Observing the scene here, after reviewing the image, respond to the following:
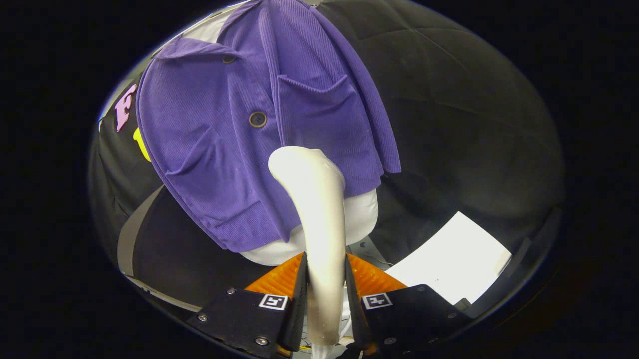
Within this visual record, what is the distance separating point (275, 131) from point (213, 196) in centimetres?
14.2

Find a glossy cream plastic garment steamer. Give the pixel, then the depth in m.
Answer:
[319,224], 0.124 m

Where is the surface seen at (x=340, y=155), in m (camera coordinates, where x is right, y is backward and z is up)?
(0.021, -0.219, 0.048)

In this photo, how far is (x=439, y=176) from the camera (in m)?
0.553

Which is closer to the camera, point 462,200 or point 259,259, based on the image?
point 259,259

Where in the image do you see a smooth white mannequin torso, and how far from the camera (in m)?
(362, 214), 0.265 m

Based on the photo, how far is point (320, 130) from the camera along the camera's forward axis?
0.198m

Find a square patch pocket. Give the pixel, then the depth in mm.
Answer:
(312,107), 177 mm

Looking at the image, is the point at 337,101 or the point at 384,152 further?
the point at 384,152

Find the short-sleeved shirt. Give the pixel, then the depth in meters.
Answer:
(224, 144), 0.179 meters

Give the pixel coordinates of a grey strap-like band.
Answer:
(135,224)

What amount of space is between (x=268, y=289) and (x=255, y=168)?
16.0 centimetres

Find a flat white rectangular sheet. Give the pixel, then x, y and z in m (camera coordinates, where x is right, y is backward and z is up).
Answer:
[452, 262], at (0.329, -0.278, -0.225)

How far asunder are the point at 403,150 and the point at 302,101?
63.9 cm

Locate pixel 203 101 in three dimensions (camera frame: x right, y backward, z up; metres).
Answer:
(-0.159, -0.140, 0.127)

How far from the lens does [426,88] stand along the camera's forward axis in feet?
1.260

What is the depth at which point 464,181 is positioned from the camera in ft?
1.478

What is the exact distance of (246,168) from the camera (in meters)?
0.187

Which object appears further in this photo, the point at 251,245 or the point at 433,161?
the point at 433,161

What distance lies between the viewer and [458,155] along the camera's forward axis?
1.402 feet

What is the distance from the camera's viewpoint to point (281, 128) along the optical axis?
0.176 metres

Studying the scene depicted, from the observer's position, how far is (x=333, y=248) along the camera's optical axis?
0.390ft

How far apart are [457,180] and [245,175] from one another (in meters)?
0.679
